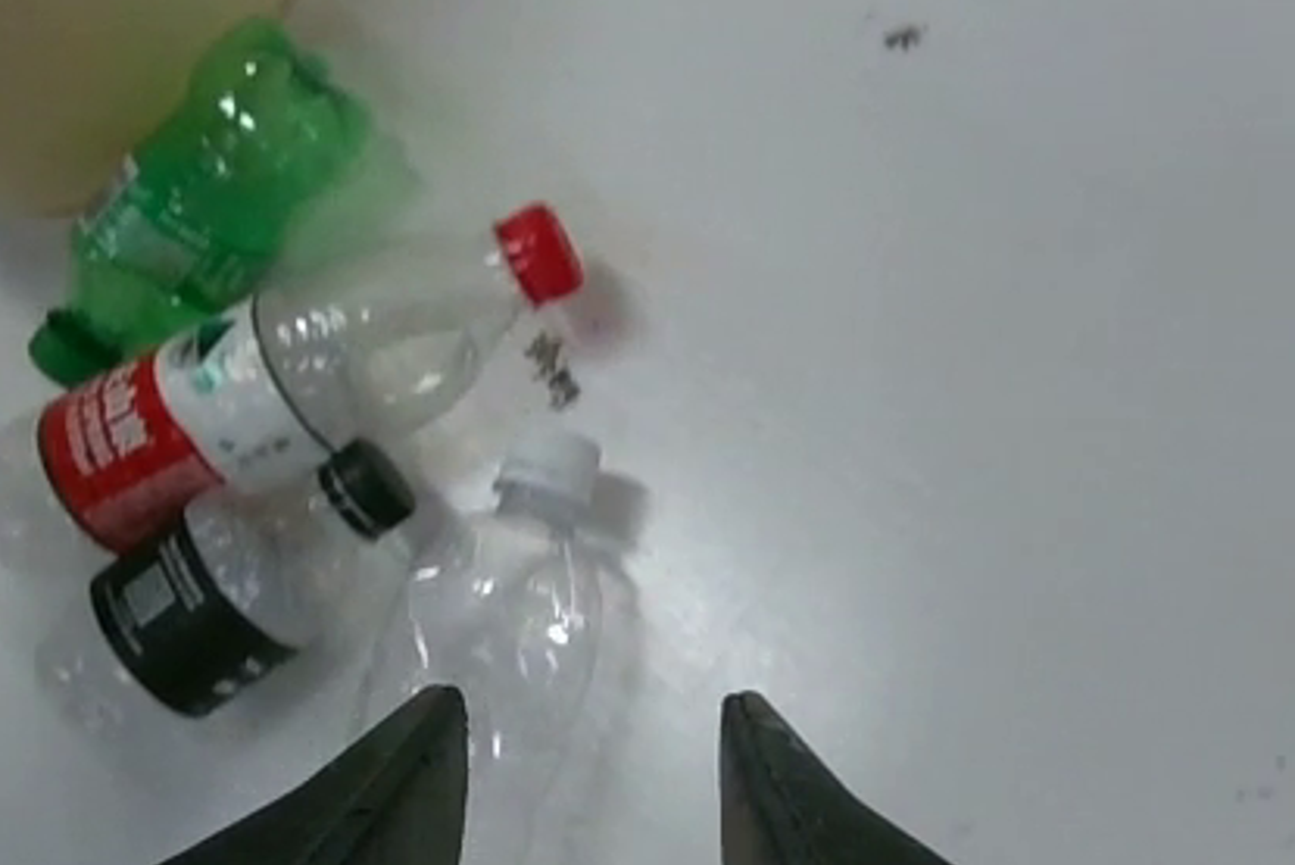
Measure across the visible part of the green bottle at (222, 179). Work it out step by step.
Physical size ≈ 15.8 cm
Edge pixels: (58, 380), (317, 63)
Size in pixels = √((317 − 58)² + (380 − 63)²) = 409 px
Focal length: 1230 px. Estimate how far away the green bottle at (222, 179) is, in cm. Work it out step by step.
Distance from the camera = focal length × physical size / size in pixels = 1230 × 15.8 / 409 = 47.5 cm
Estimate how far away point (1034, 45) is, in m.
0.412
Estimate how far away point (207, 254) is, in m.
0.445
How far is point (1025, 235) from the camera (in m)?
0.398
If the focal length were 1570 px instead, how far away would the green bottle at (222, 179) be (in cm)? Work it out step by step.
Distance from the camera = focal length × physical size / size in pixels = 1570 × 15.8 / 409 = 60.7 cm
